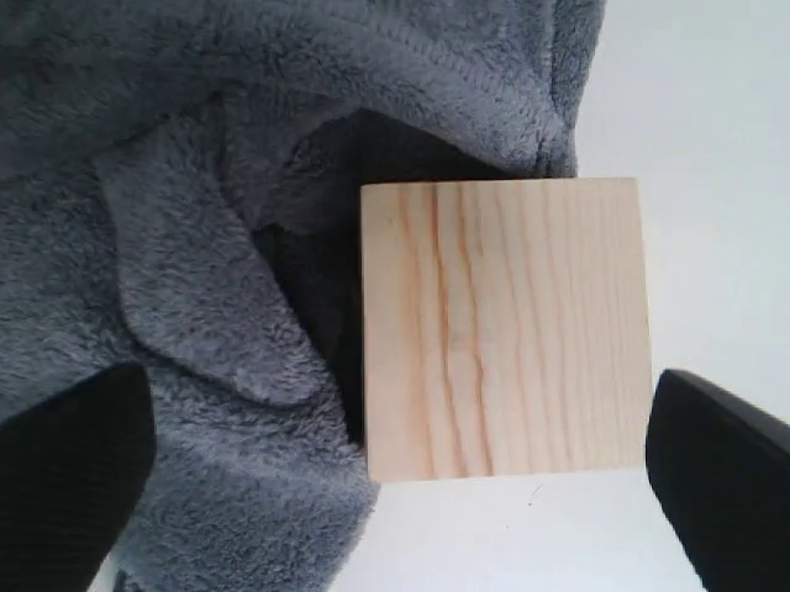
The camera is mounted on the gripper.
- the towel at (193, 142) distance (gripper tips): 96mm
